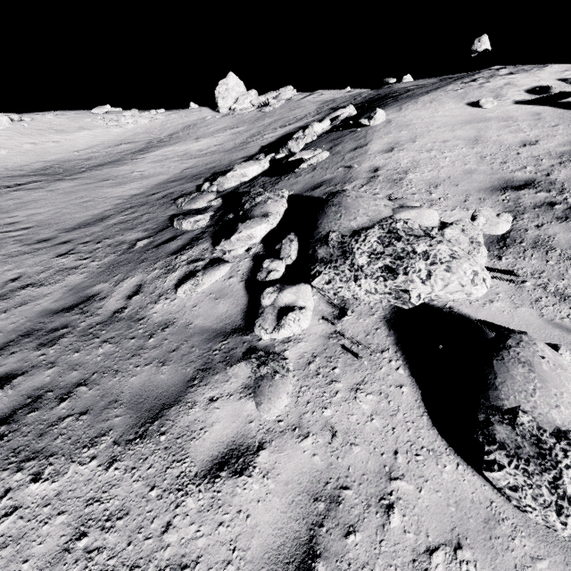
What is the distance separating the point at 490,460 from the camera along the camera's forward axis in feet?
8.04

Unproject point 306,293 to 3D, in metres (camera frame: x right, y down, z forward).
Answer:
(0.31, 0.11, 4.22)

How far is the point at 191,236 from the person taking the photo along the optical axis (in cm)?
702

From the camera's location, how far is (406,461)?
268 cm

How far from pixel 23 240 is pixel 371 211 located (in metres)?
11.3

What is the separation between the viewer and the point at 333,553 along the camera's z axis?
2277mm

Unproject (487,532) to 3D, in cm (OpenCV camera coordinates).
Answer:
(157, 192, 222)

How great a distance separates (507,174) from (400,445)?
20.7ft

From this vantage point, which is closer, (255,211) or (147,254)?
(255,211)

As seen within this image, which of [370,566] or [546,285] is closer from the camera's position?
[370,566]

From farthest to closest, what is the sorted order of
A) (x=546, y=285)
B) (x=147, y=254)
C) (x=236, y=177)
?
(x=236, y=177), (x=147, y=254), (x=546, y=285)

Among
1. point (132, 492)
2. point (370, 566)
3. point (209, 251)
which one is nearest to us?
point (370, 566)

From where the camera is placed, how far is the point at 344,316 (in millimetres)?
4184

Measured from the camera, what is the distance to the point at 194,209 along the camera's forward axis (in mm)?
9000

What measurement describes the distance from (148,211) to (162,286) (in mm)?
5689

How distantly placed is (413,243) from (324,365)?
197 centimetres

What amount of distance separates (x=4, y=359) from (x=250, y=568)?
5.26m

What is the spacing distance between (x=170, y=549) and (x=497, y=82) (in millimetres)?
15571

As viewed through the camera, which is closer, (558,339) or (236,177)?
(558,339)

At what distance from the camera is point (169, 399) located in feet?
11.7

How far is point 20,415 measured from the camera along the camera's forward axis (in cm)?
375

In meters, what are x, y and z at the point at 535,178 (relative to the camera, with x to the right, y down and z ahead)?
(5.16, -2.20, 5.88)

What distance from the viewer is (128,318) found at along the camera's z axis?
5.26 metres
